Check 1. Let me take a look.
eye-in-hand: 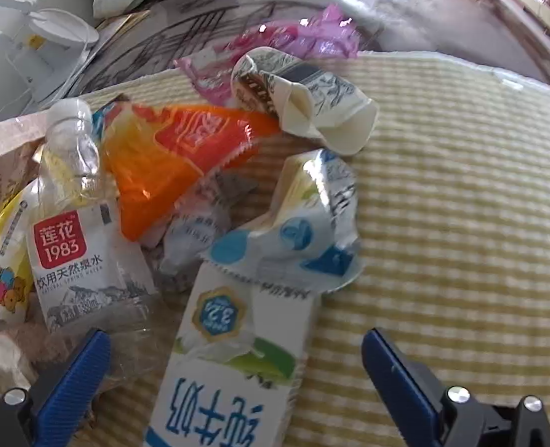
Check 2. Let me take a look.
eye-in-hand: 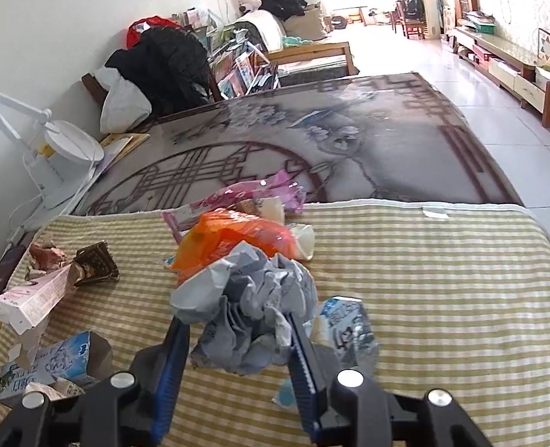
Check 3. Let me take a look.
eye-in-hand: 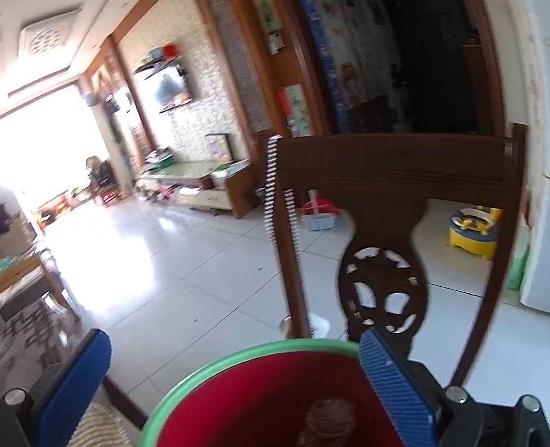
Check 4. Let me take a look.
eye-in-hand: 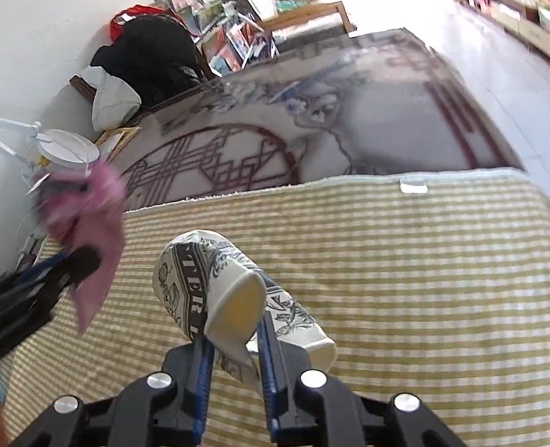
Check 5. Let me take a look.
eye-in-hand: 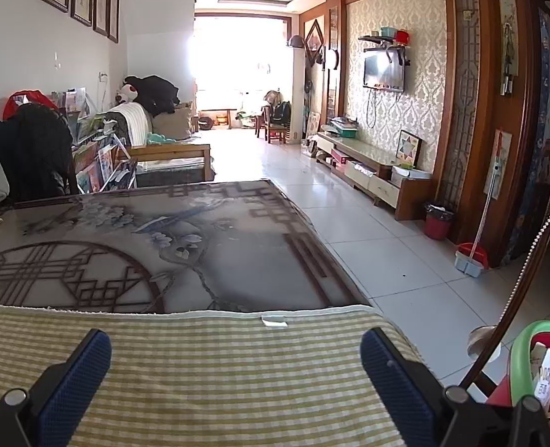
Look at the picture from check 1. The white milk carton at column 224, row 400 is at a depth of 9.9 cm.
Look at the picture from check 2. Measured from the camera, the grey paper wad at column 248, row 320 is 10.7 cm away.
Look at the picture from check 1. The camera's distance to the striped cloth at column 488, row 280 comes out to 13.0 cm.
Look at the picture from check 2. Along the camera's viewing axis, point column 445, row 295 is 21.7 cm out.
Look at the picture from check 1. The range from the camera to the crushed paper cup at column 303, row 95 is 15.5 cm.
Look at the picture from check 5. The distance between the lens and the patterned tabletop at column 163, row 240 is 45.0 cm.
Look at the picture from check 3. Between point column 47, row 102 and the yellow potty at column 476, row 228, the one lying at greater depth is point column 47, row 102.
